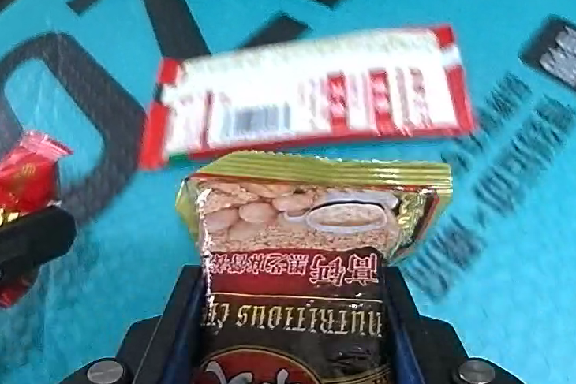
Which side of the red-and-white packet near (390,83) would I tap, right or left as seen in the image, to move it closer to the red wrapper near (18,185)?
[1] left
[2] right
2
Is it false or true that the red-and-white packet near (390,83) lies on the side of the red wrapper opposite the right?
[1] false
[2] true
1
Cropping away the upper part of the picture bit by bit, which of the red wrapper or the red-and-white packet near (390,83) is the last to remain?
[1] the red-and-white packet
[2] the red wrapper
2
